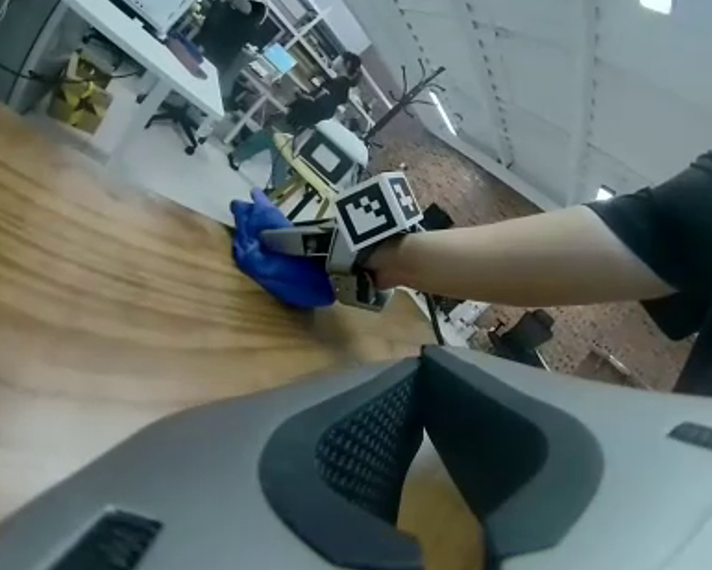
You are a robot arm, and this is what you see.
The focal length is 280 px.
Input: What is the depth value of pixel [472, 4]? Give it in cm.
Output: 178.7cm.
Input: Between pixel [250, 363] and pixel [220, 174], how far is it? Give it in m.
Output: 2.397m.
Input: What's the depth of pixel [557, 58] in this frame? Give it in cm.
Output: 159.9cm.
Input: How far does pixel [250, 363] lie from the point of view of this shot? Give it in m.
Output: 0.249m.
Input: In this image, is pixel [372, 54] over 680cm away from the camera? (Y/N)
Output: N.
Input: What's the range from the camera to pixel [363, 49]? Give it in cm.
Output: 399.0cm.
